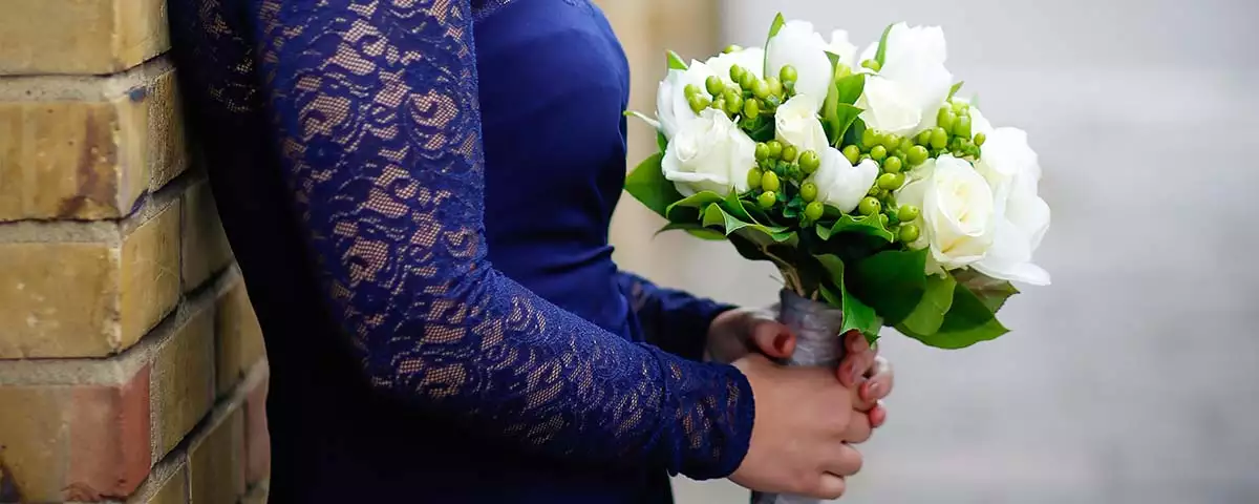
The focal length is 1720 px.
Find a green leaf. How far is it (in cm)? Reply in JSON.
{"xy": [962, 322], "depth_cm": 108.7}
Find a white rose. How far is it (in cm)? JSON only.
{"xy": [1014, 207], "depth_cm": 105.2}
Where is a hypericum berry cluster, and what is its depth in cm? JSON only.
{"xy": [744, 95], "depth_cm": 104.1}
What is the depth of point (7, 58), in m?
0.849
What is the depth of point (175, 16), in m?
0.910
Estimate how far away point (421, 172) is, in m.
0.854
